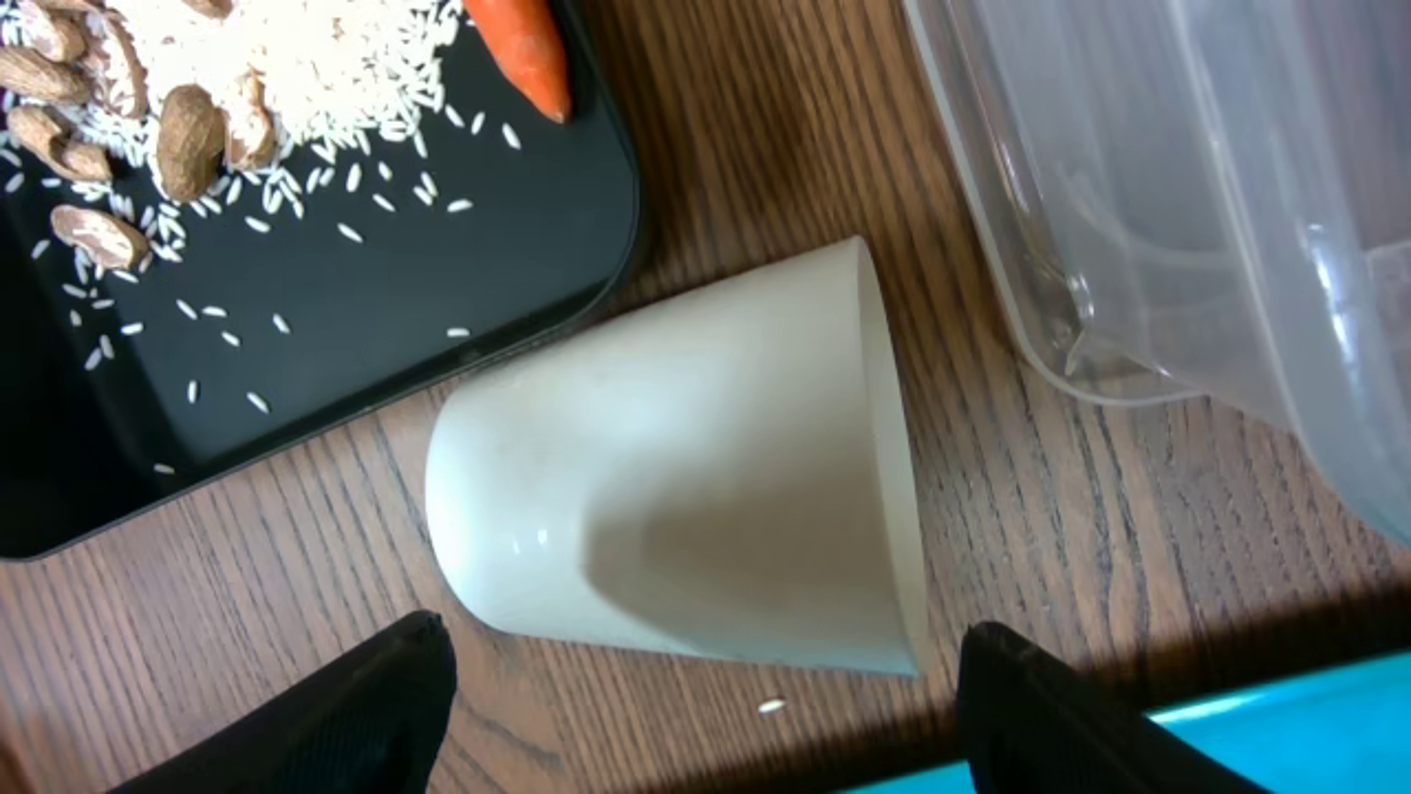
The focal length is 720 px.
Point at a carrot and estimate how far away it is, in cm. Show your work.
Position in the image: (512, 45)
Edge pixels: (501, 68), (559, 36)
Size in pixels = sqrt((559 - 501)^2 + (68 - 36)^2) = 66 px
Real size: about 1.4 cm
Depth = focal length * real size / size in pixels = 720 * 1.4 / 66 = 15.3 cm
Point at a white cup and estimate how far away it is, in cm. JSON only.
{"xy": [673, 488], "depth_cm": 10.6}
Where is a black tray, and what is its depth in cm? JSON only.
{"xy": [508, 267], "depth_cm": 17.6}
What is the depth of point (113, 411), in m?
0.20
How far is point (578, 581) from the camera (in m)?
0.12
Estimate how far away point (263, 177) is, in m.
0.18
